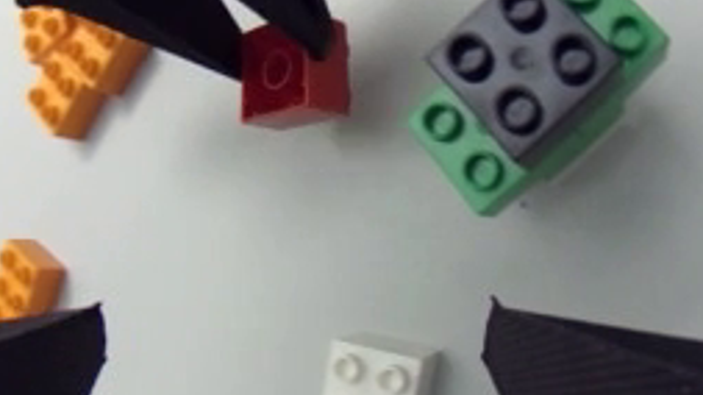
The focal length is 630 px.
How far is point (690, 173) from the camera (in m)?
0.166
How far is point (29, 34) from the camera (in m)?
0.300
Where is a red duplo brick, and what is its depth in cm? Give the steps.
Pixel: (293, 90)
Edges: (243, 73), (345, 73)
Apparent size = 345 - 243 = 102 px
Physical size ≈ 3.4 cm
Depth = focal length * physical size / apparent size = 630 * 3.4 / 102 = 21.0 cm
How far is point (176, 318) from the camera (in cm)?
25.8
